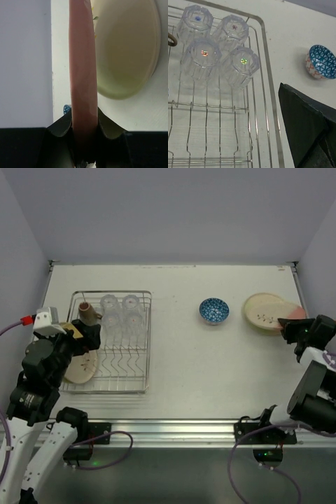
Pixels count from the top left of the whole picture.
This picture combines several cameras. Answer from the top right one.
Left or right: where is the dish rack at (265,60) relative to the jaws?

Right.

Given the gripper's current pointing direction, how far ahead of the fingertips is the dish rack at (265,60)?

0.304 metres.

